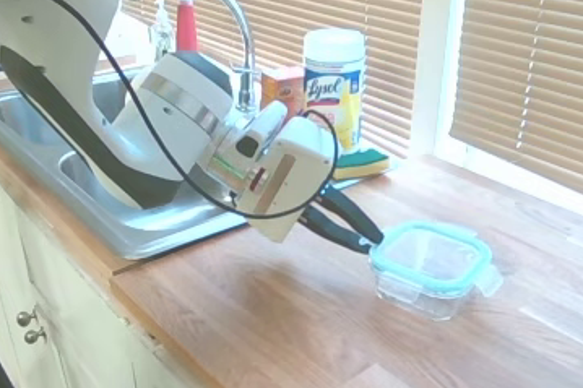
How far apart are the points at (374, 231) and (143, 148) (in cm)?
29.1
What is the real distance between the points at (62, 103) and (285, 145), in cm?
25.0
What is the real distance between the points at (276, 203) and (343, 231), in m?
0.092
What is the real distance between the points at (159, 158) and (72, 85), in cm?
13.9
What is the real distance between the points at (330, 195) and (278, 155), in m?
0.081
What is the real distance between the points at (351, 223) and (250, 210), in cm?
14.5
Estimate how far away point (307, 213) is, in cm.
81.3
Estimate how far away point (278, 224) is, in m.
0.837
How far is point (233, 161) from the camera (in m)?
0.755
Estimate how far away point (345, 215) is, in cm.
77.5
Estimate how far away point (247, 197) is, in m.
0.825
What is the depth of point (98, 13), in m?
0.514
